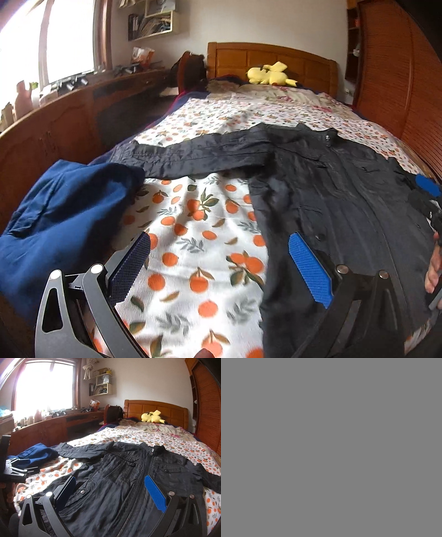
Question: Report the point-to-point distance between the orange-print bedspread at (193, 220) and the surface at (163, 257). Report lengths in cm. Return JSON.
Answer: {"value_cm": 8.2}

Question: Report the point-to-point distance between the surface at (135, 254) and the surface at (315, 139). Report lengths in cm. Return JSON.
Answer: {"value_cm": 59.4}

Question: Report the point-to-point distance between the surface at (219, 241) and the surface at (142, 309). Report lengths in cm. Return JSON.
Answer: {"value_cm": 13.9}

